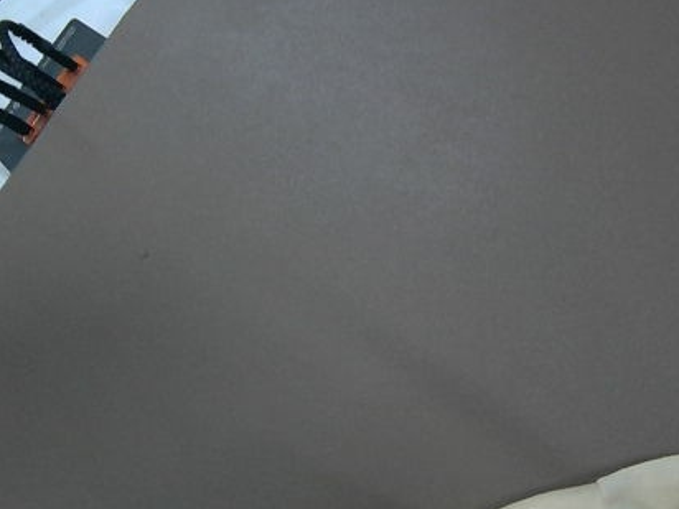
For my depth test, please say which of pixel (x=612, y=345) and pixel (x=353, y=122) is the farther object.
Pixel (x=353, y=122), I'd say.

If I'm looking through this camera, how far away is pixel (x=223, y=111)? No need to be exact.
Estimated at 328mm.

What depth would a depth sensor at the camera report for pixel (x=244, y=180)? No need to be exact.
318mm from the camera.

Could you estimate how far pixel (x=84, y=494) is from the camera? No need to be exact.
That's 311mm.

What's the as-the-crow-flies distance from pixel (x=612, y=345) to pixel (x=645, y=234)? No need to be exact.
Around 42mm.

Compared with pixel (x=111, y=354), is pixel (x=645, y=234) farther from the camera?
No.

